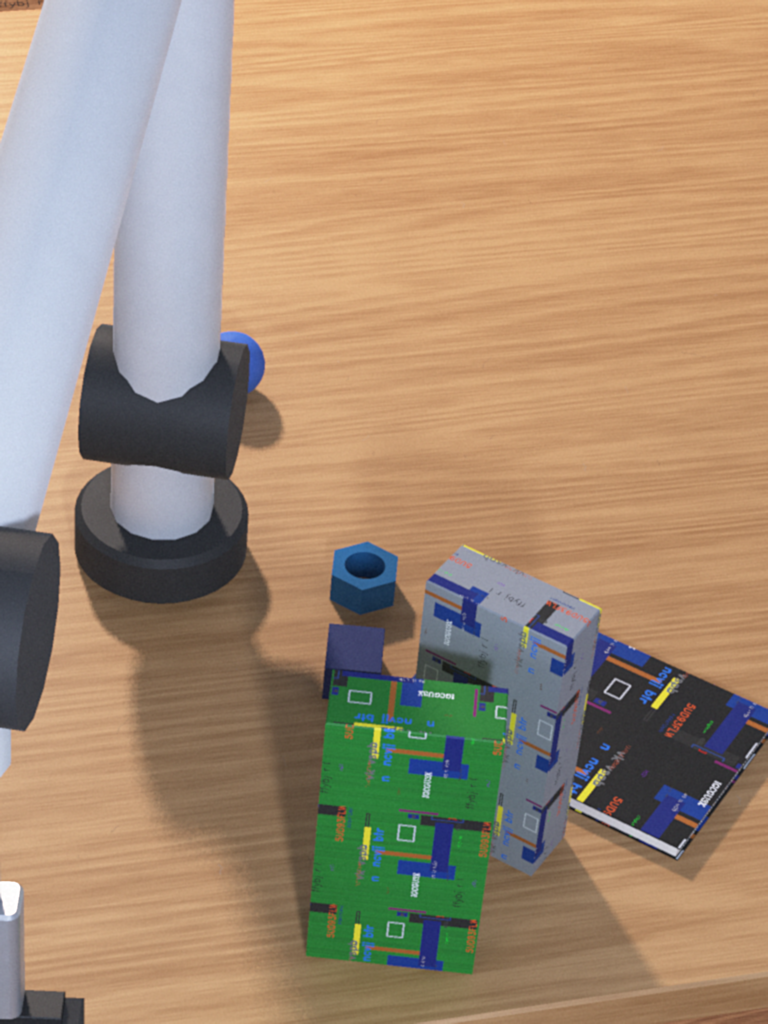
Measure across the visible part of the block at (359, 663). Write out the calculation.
Physical size ≈ 3.3 cm
Opposite edges: (325, 660), (381, 666)
Size in pixels = √((381 − 325)² + (666 − 660)²) = 56 px
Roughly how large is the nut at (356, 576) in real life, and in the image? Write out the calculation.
Physical size ≈ 3.7 cm
Opposite edges: (332, 574), (395, 581)
Size in pixels = √((395 − 332)² + (581 − 574)²) = 63 px
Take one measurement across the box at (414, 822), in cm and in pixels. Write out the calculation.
Physical size ≈ 8.7 cm
Opposite edges: (318, 812), (492, 831)
Size in pixels = √((492 − 318)² + (831 − 812)²) = 175 px
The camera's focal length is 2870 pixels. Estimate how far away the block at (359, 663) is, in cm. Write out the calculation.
Distance = focal length × physical size ÷ size in pixels = 2870 × 3.3 ÷ 56 = 169.1 cm
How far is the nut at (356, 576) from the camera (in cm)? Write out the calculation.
Distance = focal length × physical size ÷ size in pixels = 2870 × 3.7 ÷ 63 = 168.6 cm
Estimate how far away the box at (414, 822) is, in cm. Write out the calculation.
Distance = focal length × physical size ÷ size in pixels = 2870 × 8.7 ÷ 175 = 142.7 cm
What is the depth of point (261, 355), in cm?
184.8
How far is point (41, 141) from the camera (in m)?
1.24
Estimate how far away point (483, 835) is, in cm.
143.7
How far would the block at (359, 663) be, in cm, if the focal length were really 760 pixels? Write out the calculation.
Distance = focal length × physical size ÷ size in pixels = 760 × 3.3 ÷ 56 = 44.8 cm
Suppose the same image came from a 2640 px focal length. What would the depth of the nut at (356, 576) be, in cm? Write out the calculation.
Distance = focal length × physical size ÷ size in pixels = 2640 × 3.7 ÷ 63 = 155.0 cm
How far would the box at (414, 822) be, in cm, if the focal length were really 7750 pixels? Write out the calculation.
Distance = focal length × physical size ÷ size in pixels = 7750 × 8.7 ÷ 175 = 385.3 cm
